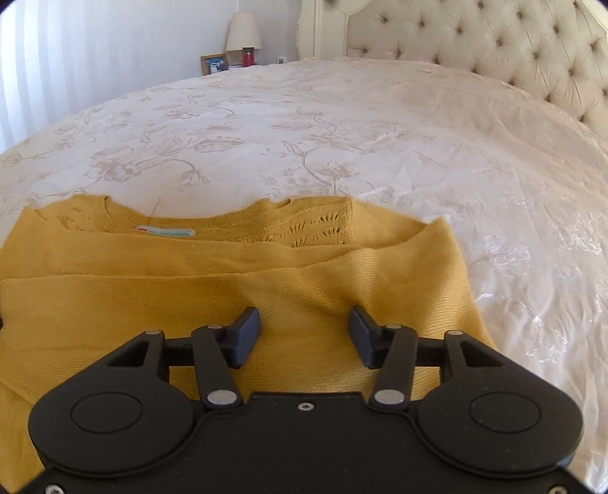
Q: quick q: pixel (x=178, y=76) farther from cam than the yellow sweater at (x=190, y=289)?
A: Yes.
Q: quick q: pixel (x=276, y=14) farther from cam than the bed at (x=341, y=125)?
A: Yes.
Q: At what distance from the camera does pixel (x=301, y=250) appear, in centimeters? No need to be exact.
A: Roughly 18 centimeters.
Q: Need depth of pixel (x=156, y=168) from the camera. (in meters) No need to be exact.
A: Roughly 0.27 meters.
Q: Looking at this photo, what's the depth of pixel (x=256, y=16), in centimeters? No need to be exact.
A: Roughly 119 centimeters.
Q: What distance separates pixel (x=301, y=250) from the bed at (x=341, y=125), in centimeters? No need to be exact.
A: Roughly 30 centimeters.
